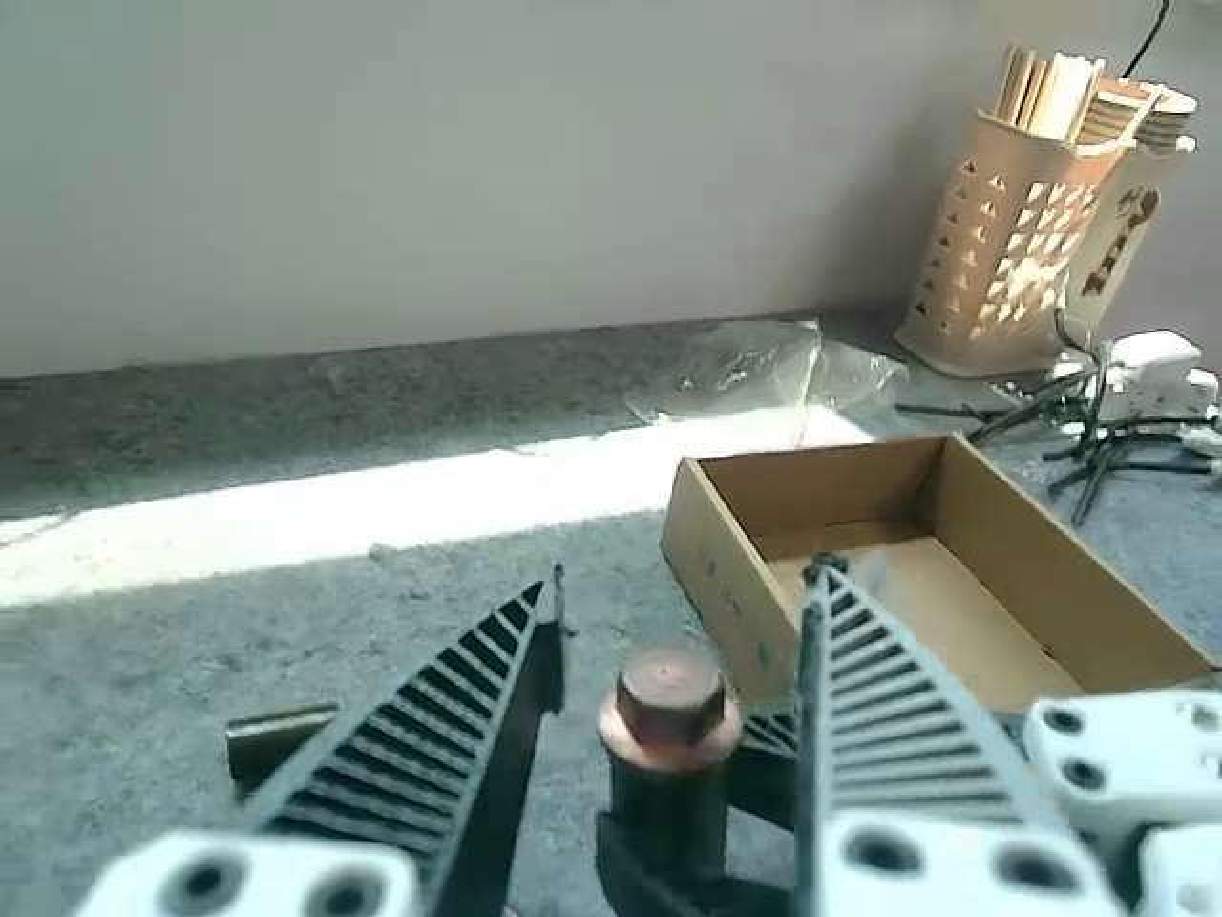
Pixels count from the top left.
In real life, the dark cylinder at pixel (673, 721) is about 3.1 cm long.
